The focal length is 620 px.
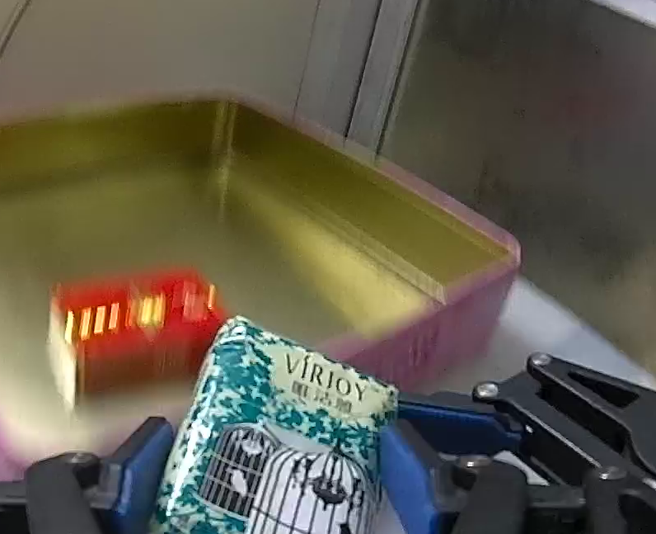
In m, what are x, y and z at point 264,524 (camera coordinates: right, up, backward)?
(-0.013, -0.055, -0.123)

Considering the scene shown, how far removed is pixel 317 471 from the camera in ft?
0.45

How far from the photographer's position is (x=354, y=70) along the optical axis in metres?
0.67

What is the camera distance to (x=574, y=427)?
17.2cm

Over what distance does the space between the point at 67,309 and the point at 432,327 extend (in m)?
0.18

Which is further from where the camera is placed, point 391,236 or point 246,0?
point 246,0

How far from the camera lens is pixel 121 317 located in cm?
30.3

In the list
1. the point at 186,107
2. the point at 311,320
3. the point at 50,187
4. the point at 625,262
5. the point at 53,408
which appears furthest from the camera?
the point at 625,262

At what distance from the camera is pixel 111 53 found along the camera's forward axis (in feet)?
1.61

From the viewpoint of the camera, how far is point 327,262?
1.471 ft

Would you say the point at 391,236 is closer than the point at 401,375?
No

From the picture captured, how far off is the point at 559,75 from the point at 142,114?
38.4 centimetres

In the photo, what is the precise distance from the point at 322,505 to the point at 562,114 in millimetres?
521

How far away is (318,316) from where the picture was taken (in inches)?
15.31

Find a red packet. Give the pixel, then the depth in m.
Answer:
(133,337), 0.292 m

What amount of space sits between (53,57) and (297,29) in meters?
0.28

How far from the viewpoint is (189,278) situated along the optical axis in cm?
34.6

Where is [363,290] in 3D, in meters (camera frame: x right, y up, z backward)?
(0.024, -0.016, -0.424)
